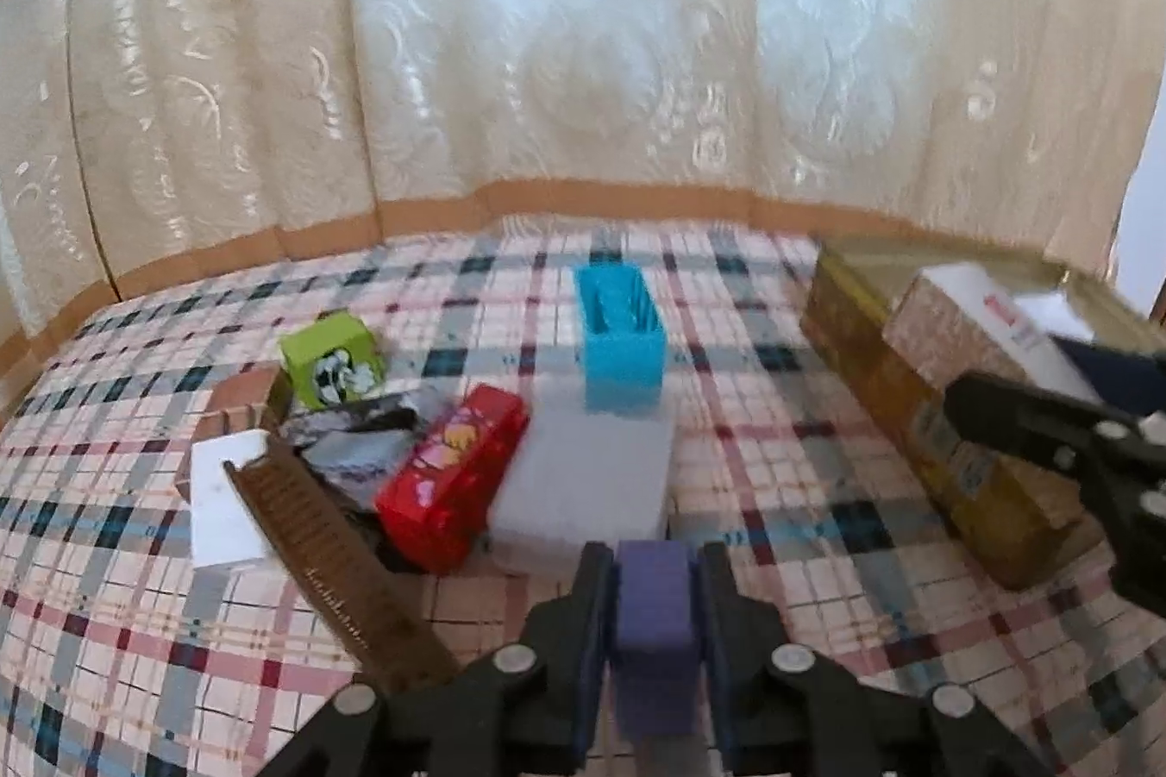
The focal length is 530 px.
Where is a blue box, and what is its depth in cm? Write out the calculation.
Position in the image: (623, 346)
Endpoints: (581, 338), (665, 331)
Apparent size = √((665 − 581)² + (338 − 331)²) = 84 px
True size ≈ 3.2 cm
Depth = focal length × true size ÷ apparent size = 530 × 3.2 ÷ 84 = 20.2 cm
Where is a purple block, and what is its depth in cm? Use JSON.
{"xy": [655, 630], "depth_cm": 9.9}
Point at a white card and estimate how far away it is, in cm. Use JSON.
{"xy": [226, 501], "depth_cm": 13.4}
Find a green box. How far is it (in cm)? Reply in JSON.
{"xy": [334, 359], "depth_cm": 19.9}
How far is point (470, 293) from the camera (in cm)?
29.2
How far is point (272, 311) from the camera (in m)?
0.274
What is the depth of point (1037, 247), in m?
0.414
